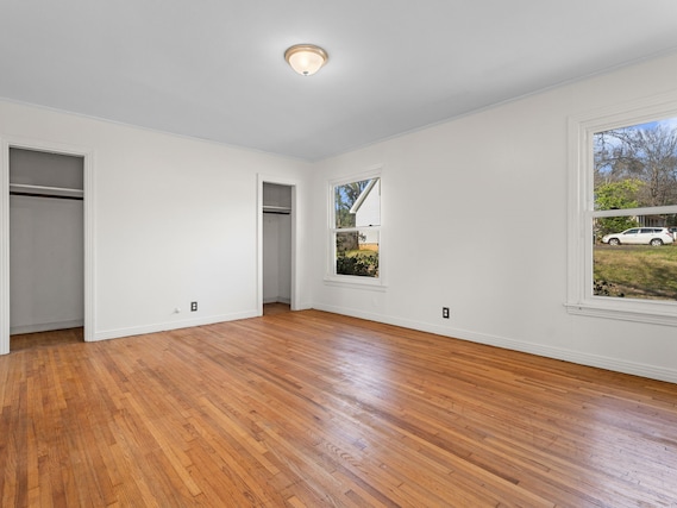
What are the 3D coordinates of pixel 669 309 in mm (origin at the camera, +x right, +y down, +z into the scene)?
(2677, 455, 2951)

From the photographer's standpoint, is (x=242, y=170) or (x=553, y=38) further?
(x=242, y=170)

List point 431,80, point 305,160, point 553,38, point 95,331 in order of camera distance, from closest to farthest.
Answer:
point 553,38 < point 431,80 < point 95,331 < point 305,160

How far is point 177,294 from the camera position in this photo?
4637 mm

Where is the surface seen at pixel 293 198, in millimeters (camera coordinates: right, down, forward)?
(-801, -974, 6041)

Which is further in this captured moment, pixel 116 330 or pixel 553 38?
pixel 116 330

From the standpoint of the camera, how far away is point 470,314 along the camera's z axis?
13.4 feet

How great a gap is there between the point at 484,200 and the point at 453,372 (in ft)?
6.52

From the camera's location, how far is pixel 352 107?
12.7 feet

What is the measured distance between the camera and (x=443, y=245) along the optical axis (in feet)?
14.3

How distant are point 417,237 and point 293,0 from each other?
3101mm

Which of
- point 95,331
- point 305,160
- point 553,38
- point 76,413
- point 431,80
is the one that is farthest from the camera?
point 305,160

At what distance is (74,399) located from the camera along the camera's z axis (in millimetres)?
2423

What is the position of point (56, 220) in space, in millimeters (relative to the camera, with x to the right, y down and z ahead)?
(-3793, -447, 4510)

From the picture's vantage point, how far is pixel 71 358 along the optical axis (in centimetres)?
332

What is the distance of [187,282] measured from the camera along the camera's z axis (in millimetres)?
4734

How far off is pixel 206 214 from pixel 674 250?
508 centimetres

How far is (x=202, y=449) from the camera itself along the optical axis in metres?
1.84

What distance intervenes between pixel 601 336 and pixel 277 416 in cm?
294

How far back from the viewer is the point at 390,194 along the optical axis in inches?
195

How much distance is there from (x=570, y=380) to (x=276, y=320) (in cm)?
361

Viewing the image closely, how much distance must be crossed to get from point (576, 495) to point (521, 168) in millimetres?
3021

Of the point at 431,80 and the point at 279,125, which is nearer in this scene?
the point at 431,80
